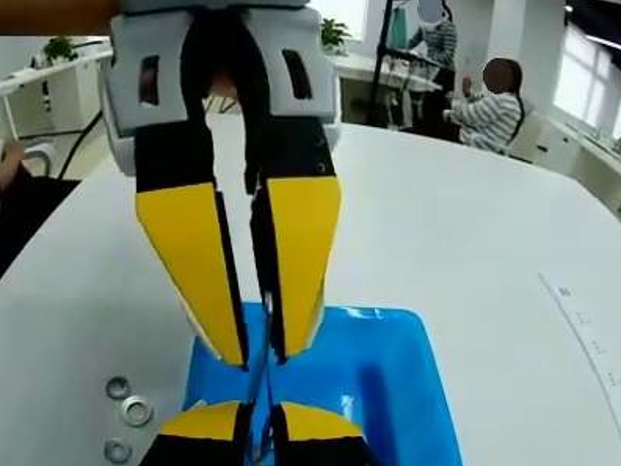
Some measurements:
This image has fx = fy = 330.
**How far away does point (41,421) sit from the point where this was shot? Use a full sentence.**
Measured from the camera, point (41,421) is 0.124 m away.

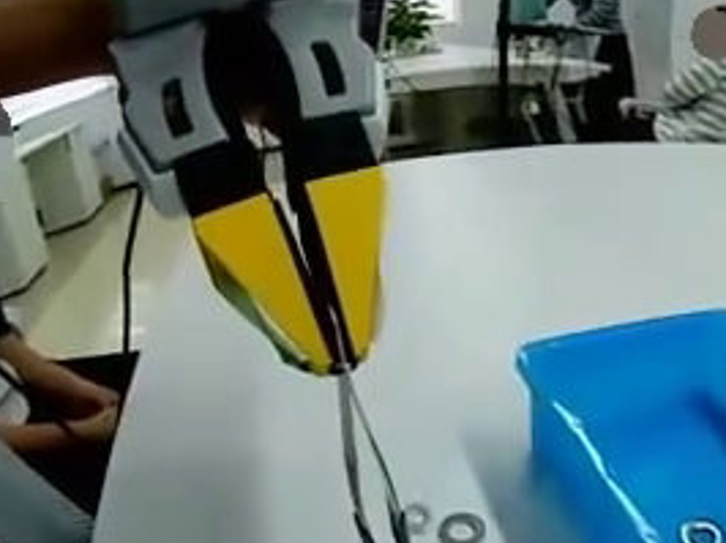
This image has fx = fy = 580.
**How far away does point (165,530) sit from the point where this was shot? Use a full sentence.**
Measured from the camera, point (165,530) is 0.238 m away.

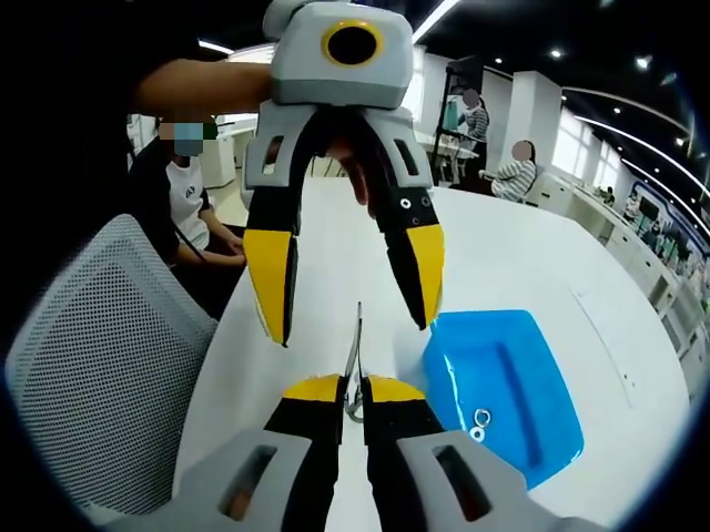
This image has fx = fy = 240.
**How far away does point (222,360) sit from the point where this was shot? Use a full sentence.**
Measured from the camera, point (222,360) is 0.191 m away.

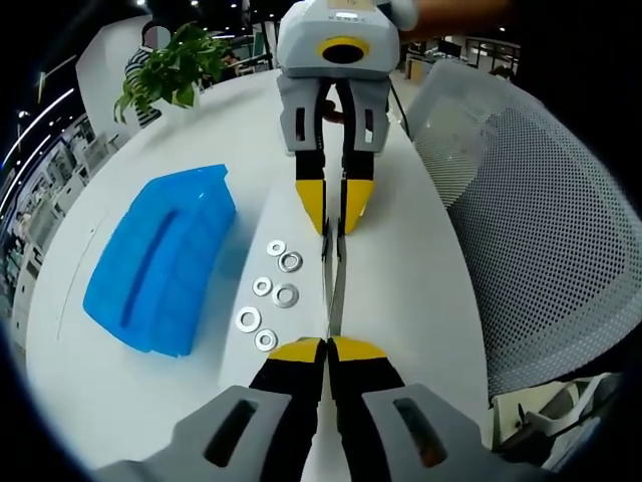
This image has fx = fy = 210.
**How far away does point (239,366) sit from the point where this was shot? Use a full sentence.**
Measured from the camera, point (239,366) is 0.118 m away.

